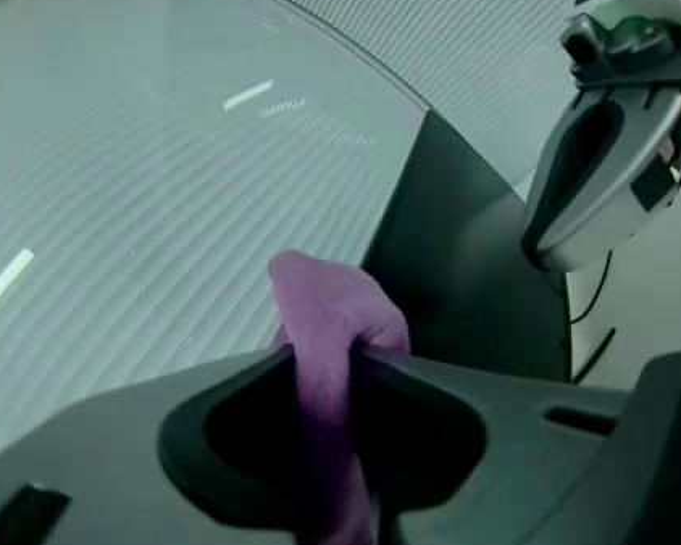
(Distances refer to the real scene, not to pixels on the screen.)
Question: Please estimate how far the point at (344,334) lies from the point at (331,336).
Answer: ~0.2 inches

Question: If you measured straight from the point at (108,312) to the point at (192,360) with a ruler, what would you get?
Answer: Close to 3.8 inches.

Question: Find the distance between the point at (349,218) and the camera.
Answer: It's roughly 14.6 inches from the lens.

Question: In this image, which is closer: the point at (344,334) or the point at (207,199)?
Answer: That would be the point at (344,334).

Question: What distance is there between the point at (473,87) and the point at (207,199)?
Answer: Estimated: 33.5 inches.

